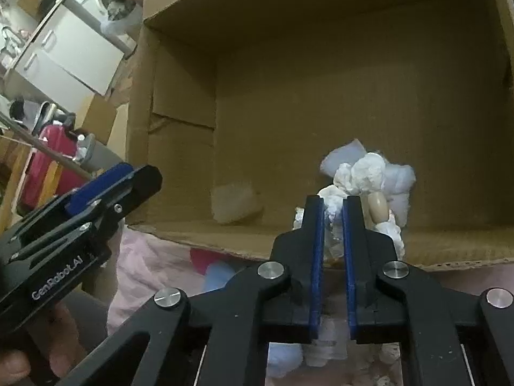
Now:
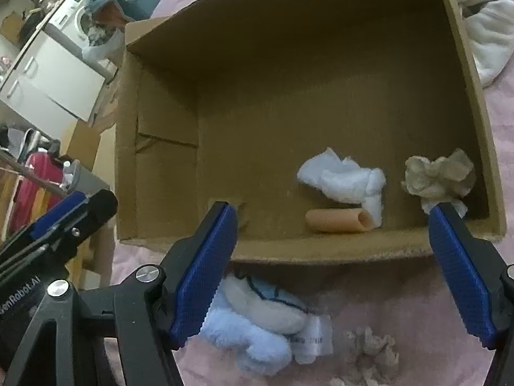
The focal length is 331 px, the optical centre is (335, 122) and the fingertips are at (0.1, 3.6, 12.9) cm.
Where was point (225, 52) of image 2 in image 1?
[248, 31]
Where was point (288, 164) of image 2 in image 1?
[309, 154]
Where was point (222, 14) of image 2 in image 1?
out of view
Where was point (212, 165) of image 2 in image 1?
[229, 149]
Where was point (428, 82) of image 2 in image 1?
[464, 75]
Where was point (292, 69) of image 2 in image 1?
[319, 52]
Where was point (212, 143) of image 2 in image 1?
[230, 126]
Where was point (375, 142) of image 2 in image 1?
[403, 136]
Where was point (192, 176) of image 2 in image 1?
[207, 159]
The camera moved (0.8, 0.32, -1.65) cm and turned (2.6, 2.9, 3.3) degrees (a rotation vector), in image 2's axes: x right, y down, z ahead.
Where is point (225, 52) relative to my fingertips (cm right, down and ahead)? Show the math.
Match in image 1: (248, 31)
Lens distortion: small
Without the rotation = (248, 31) rotated by (-2.6, -2.9, -3.3) degrees = (226, 51)
Shift in x = 226 − 225 = 1 px, too small to triangulate
Depth ≈ 30.6 cm
Right of the camera ≈ -10.8 cm
Down from the camera ≈ -6.9 cm
Offset = (right, down, depth) − fingertips = (-10.8, -6.9, 30.6) − (0.1, 3.6, 12.9) = (-10.9, -10.5, 17.7) cm
Between the fingers? no
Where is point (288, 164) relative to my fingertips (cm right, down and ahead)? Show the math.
Match in image 1: (309, 154)
Lens distortion: small
Without the rotation = (309, 154) rotated by (-2.6, -2.9, -3.3) degrees = (294, 171)
Shift in y = 171 − 164 = 7 px, too small to triangulate
Depth ≈ 28.1 cm
Right of the camera = (x − centre x) × depth / focal length = (288 − 335) × 28.1 / 331 = -4.0 cm
Down from the camera = (y − centre y) × depth / focal length = (164 − 122) × 28.1 / 331 = 3.6 cm
Offset = (right, down, depth) − fingertips = (-4.0, 3.6, 28.1) − (0.1, 3.6, 12.9) = (-4.1, 0.0, 15.2) cm
Between the fingers? no
